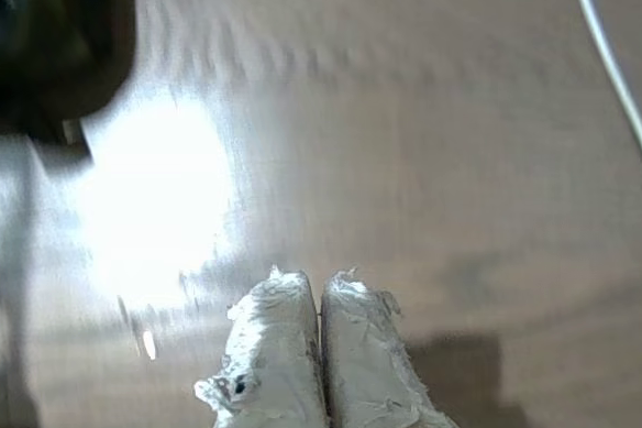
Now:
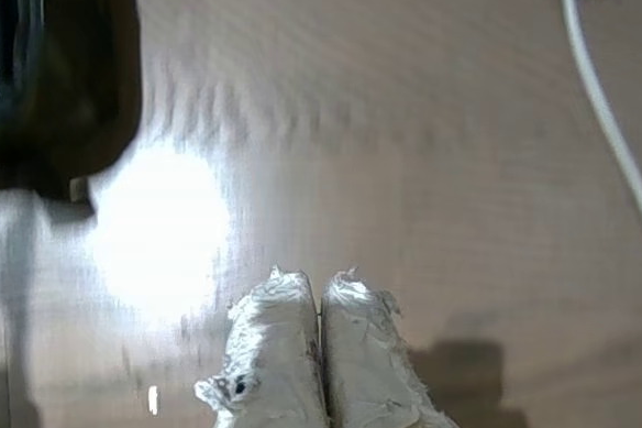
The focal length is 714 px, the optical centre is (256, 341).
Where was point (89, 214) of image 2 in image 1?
[84, 155]
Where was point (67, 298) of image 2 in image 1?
[63, 243]
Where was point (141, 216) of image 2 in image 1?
[138, 159]
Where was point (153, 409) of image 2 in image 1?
[150, 354]
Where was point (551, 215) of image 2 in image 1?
[552, 156]
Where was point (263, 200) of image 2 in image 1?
[260, 142]
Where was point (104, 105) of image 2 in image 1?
[98, 41]
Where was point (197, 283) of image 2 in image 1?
[193, 227]
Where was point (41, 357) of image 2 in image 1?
[36, 300]
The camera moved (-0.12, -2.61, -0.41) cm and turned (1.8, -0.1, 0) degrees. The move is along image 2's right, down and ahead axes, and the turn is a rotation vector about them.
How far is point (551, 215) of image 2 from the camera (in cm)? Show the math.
Same point in image 1: (552, 156)
Lens distortion: small
Corrected for the turn = (552, 156) rotated by (-1.8, 0.1, 0) degrees = (551, 180)
Parallax in y = 180 - 215 = -35 px
Pixels from centre = 180 - 341 = -161 px
Depth = (focal length * move down - pixels from centre * move ahead) / parallax = (714 * (-2.61) - (-161) * (-0.41)) / (-35) = (-1863.54 - 66.01) / (-35) = -1929.55 / (-35) = 55.1 cm
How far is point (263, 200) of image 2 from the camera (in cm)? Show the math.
Same point in image 1: (260, 142)
Lens distortion: small
Corrected for the turn = (260, 142) rotated by (-1.8, 0.1, 0) degrees = (261, 166)
Parallax in y = 166 - 200 = -34 px
Pixels from centre = 166 - 341 = -175 px
Depth = (focal length * move down - pixels from centre * move ahead) / parallax = (714 * (-2.61) - (-175) * (-0.41)) / (-34) = (-1863.54 - 71.75) / (-34) = -1935.29 / (-34) = 56.9 cm
